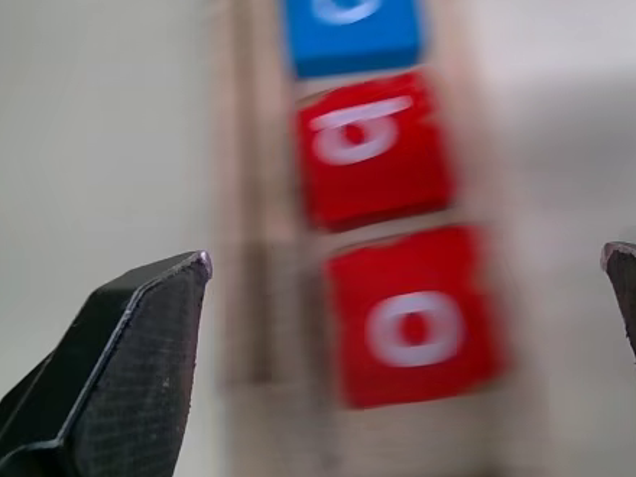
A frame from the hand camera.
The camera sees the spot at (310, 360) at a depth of 127mm.
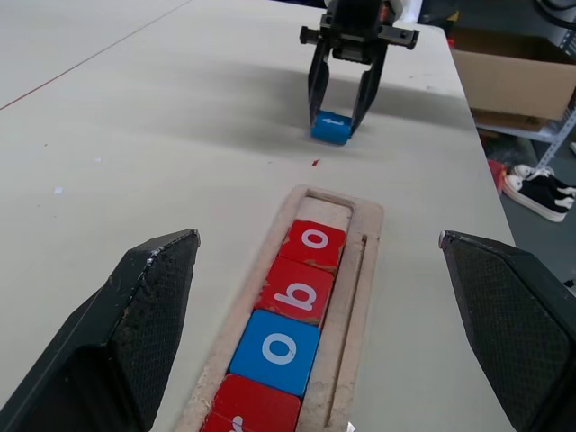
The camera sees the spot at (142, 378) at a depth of 66mm.
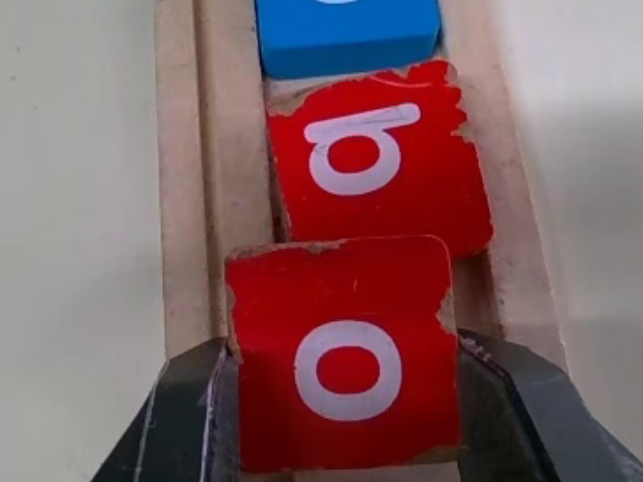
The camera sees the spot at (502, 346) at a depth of 91mm.
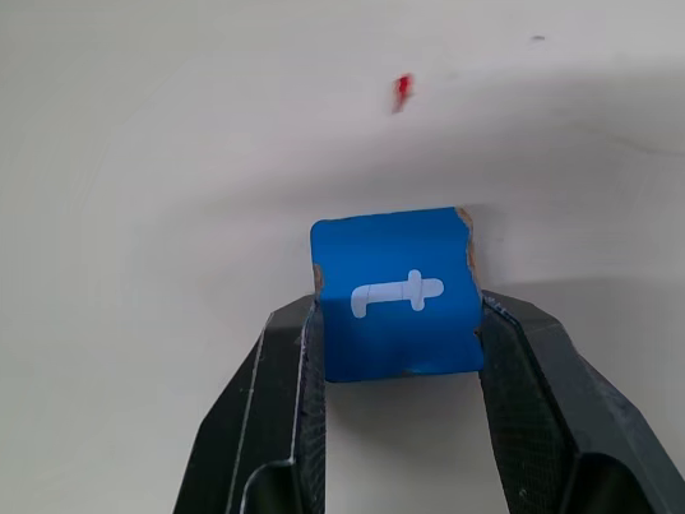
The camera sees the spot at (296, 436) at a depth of 61mm.
